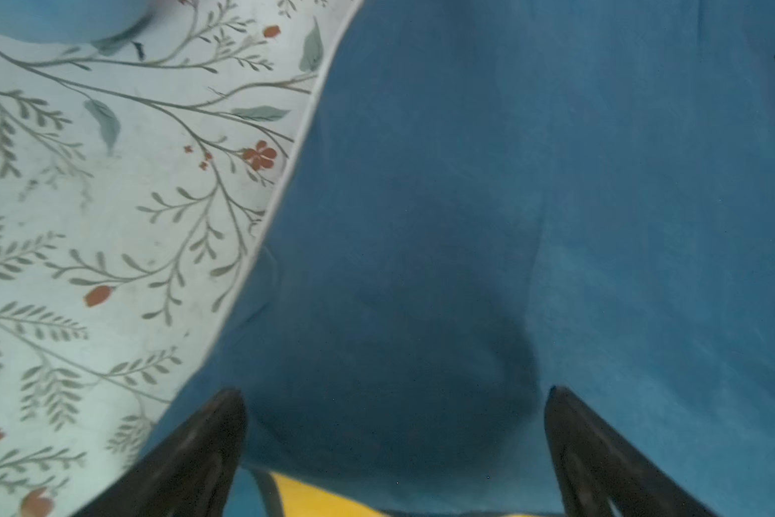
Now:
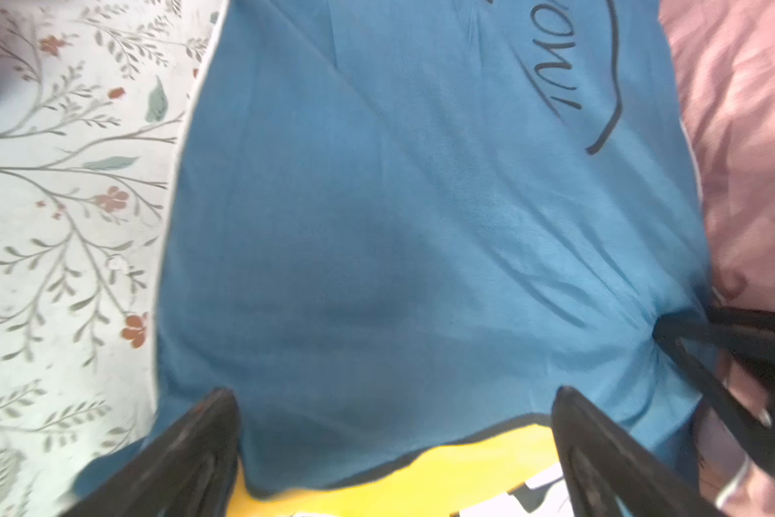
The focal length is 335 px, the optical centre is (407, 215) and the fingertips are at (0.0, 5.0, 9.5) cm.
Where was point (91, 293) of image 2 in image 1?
[232, 259]
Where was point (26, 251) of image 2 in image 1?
[172, 200]
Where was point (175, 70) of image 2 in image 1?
[333, 12]
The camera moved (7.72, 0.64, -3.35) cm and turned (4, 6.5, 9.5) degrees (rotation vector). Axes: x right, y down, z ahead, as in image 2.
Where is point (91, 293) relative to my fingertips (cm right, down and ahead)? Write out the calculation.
Same point in image 1: (232, 259)
Lens distortion: small
Corrected for the turn = (232, 259) rotated by (-4, -6.5, -9.5) degrees = (190, 321)
Parallax in x = 190 - 91 = 99 px
Pixels from centre = 190 - 407 = -217 px
Depth = (focal length · move right - pixels from centre · move ahead) / parallax = (335 · 7.72 - (-217) · (-3.35)) / 99 = (2586.2 - 726.95) / 99 = 1859.25 / 99 = 18.8 cm
Right of the camera ≈ -17.8 cm
Down from the camera ≈ 4.1 cm
From the fingertips = (right, down, depth) - fingertips = (-17.8, 4.1, 18.8) - (0.0, 5.0, 9.5) = (-17.8, -0.9, 9.3) cm
Between the fingers? no
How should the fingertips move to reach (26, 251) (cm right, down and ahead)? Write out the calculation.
Same point in image 1: (172, 200)
Lens distortion: small
Corrected for the turn = (172, 200) rotated by (-4, -6.5, -9.5) degrees = (112, 269)
Parallax in x = 112 - 26 = 86 px
Pixels from centre = 112 - 407 = -295 px
Depth = (focal length · move right - pixels from centre · move ahead) / parallax = (335 · 7.72 - (-295) · (-3.35)) / 86 = (2586.2 - 988.25) / 86 = 1597.95 / 86 = 18.6 cm
Right of the camera ≈ -21.3 cm
Down from the camera ≈ 1.9 cm
From the fingertips = (right, down, depth) - fingertips = (-21.3, 1.9, 18.6) - (0.0, 5.0, 9.5) = (-21.3, -3.1, 9.1) cm
Between the fingers? no
